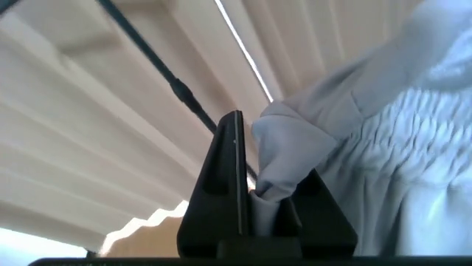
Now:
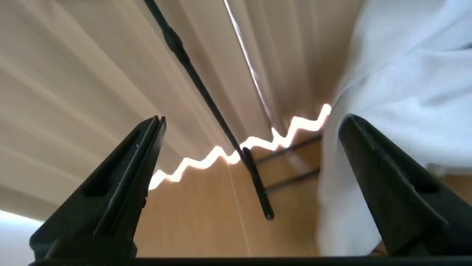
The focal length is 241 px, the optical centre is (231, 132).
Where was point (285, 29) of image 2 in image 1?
[305, 59]
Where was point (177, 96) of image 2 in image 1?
[197, 131]
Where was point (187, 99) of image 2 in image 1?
[207, 133]
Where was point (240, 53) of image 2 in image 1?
[258, 87]
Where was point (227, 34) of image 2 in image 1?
[242, 70]
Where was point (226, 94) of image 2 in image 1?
[246, 126]
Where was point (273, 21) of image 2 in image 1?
[291, 52]
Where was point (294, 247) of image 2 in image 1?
out of view
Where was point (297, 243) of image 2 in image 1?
out of view
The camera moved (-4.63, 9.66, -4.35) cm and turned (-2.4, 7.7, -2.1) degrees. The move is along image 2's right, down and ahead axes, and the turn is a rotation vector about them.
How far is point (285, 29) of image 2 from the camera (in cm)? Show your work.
Match in image 1: (305, 59)
Lens distortion: small
With the camera's turn undone = (305, 59) rotated by (2.4, -7.7, 2.1) degrees = (274, 53)
Disparity in y = 53 - 29 = 24 px
Pixels from centre = 53 - 132 = -79 px
Depth = (focal length × move down - pixels from centre × move ahead) / disparity = (241 × 9.66 - (-79) × (-4.35)) / 24 = (2328.06 - 343.65) / 24 = 1984.41 / 24 = 82.7 cm
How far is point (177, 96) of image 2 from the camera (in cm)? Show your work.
Match in image 1: (197, 131)
Lens distortion: small
With the camera's turn undone = (197, 131) rotated by (2.4, -7.7, 2.1) degrees = (163, 119)
Disparity in y = 119 - 96 = 23 px
Pixels from centre = 119 - 132 = -13 px
Depth = (focal length × move down - pixels from centre × move ahead) / disparity = (241 × 9.66 - (-13) × (-4.35)) / 23 = (2328.06 - 56.55) / 23 = 2271.51 / 23 = 98.8 cm
